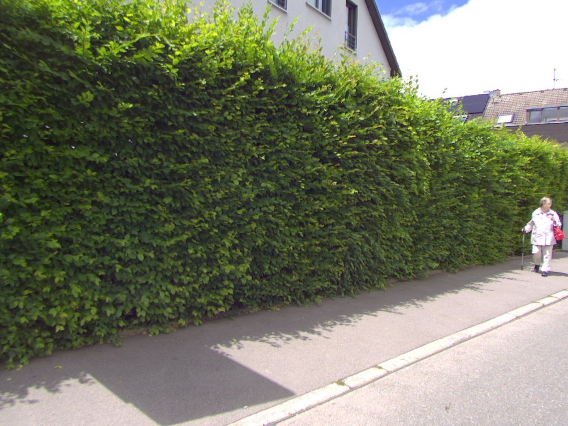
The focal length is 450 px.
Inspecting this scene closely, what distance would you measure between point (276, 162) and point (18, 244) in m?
2.97

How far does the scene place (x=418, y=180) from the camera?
785cm

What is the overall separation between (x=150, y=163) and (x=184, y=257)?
1.06 metres

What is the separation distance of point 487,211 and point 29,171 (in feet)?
29.8

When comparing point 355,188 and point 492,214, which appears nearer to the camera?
point 355,188

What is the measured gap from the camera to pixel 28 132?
3602 millimetres

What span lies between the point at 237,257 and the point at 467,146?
5517 millimetres

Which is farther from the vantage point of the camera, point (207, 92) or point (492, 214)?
point (492, 214)

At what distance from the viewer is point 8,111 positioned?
135 inches

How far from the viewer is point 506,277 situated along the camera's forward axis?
9014 mm

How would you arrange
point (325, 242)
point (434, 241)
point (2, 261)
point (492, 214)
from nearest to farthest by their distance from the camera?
point (2, 261), point (325, 242), point (434, 241), point (492, 214)

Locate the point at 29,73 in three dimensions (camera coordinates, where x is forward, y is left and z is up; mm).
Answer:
(3585, 2111, 1120)

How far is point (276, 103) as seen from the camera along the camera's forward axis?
5.62 metres

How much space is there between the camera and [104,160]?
4125 millimetres

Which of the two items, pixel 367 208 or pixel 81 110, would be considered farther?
pixel 367 208

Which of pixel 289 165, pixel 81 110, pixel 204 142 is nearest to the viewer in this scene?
pixel 81 110

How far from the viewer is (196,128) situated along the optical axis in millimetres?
4638

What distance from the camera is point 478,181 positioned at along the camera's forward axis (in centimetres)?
993

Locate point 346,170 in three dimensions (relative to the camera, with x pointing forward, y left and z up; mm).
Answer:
(6187, -833, 554)

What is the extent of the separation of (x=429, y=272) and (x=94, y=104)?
6453 mm

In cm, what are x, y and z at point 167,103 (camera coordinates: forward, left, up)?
(433, 114, 103)

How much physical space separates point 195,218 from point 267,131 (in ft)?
4.47

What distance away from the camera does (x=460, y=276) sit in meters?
8.77
